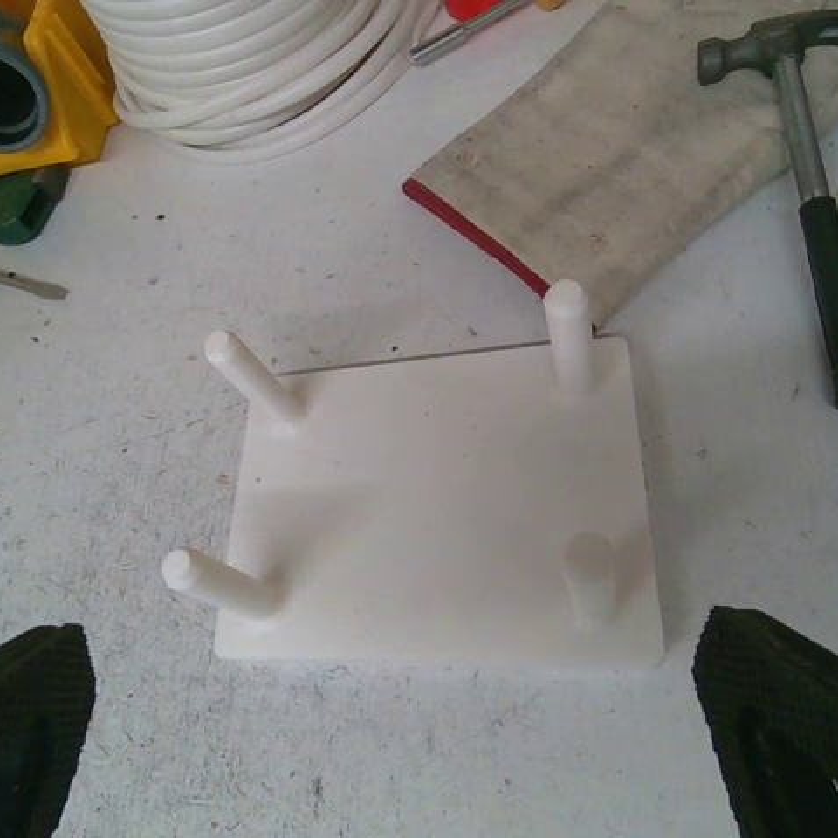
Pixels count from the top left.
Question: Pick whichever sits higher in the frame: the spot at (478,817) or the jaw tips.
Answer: the jaw tips

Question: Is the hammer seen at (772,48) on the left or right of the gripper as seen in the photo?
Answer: right

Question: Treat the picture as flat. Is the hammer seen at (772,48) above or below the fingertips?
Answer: above

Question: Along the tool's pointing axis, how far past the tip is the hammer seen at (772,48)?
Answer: 23.9 centimeters

